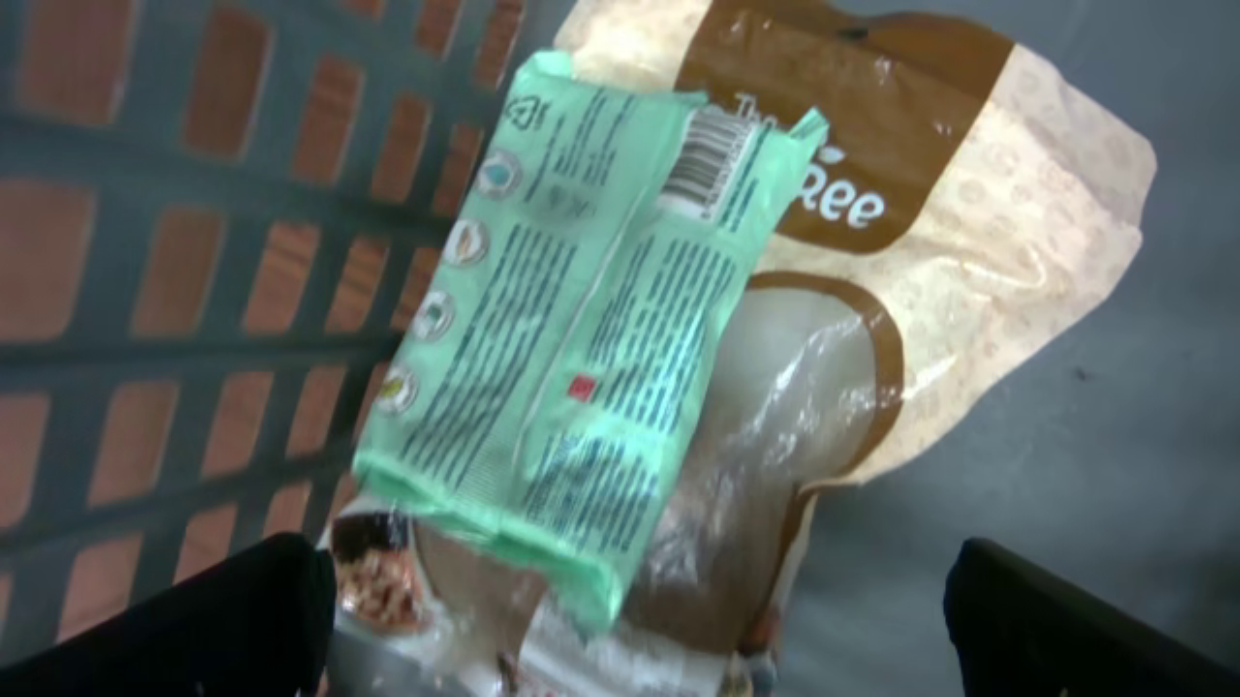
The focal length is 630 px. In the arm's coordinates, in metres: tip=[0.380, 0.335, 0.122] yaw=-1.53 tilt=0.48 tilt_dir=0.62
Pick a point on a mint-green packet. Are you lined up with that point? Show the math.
Mint-green packet: at (584, 330)
Spot straight below the gripper: (666, 502)
Gap right in the image ≈ -0.020 m
Gap up in the image ≈ 0.035 m
Image right, in the arm's axes = (cos(yaw), sin(yaw)) = (cos(-1.53), sin(-1.53)) = (0.041, -0.999)
Image up, in the arm's axes = (-sin(yaw), cos(yaw)) = (0.999, 0.041)
Move = gap right × image right + gap up × image up = -0.020 × (0.041, -0.999) + 0.035 × (0.999, 0.041) = (0.034, 0.021) m
Goal = tip + move = (0.380, 0.335) + (0.034, 0.021) = (0.414, 0.356) m
Distance to move = √(0.034² + 0.021²) = 0.040 m
Lined up (within 0.02 m)? 0.040 ≥ 0.02, so no
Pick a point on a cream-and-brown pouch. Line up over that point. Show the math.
Cream-and-brown pouch: at (969, 215)
Spot straight below the gripper: (666, 502)
Gap right in the image ≈ 0.061 m
Gap up in the image ≈ 0.062 m
Image right, in the arm's axes = (cos(yaw), sin(yaw)) = (cos(-1.53), sin(-1.53)) = (0.041, -0.999)
Image up, in the arm's axes = (-sin(yaw), cos(yaw)) = (0.999, 0.041)
Move = gap right × image right + gap up × image up = 0.061 × (0.041, -0.999) + 0.062 × (0.999, 0.041) = (0.064, -0.058) m
Goal = tip + move = (0.380, 0.335) + (0.064, -0.058) = (0.444, 0.277) m
Distance to move = √(0.064² + (-0.058)²) = 0.086 m
Lined up before moving (within 0.02 m)? 0.086 ≥ 0.02, so no
